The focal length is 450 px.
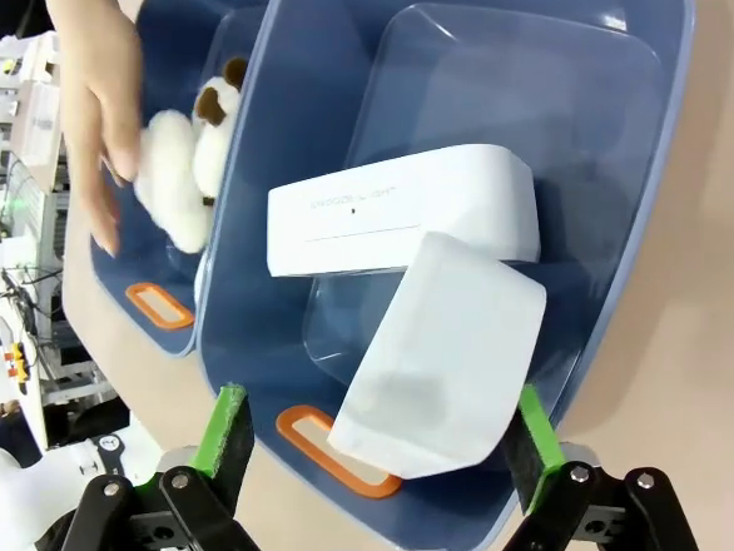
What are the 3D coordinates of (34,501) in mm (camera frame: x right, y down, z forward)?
(-527, 358, 518)

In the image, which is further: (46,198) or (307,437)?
(46,198)

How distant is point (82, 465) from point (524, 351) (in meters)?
0.789

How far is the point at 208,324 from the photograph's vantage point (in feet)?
0.854

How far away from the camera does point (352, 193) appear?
204 millimetres

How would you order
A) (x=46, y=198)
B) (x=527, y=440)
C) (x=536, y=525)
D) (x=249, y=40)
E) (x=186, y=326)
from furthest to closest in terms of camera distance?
1. (x=46, y=198)
2. (x=249, y=40)
3. (x=186, y=326)
4. (x=527, y=440)
5. (x=536, y=525)

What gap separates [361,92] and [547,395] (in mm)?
220

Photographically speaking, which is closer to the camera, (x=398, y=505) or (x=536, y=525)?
(x=536, y=525)

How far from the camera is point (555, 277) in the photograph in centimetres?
22.5

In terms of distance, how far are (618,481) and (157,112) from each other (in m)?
0.429

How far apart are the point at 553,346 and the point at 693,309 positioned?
0.079 meters

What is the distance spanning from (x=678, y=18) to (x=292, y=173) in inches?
8.75

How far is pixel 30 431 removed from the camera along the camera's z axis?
6.111ft

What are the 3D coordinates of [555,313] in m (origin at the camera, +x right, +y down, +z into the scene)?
(0.100, 0.020, 0.226)

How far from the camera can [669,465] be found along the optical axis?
19.3 centimetres

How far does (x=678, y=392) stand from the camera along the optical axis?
193 mm

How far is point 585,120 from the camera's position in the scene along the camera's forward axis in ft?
0.685

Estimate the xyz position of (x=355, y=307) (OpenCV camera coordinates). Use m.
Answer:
(-0.008, 0.021, 0.303)

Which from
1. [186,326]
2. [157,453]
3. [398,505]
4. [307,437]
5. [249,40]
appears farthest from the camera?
[157,453]

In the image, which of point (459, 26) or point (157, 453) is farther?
point (157, 453)

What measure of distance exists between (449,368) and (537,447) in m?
0.042

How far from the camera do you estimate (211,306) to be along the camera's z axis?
0.258 m

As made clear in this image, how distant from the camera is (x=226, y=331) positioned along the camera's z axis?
0.894ft
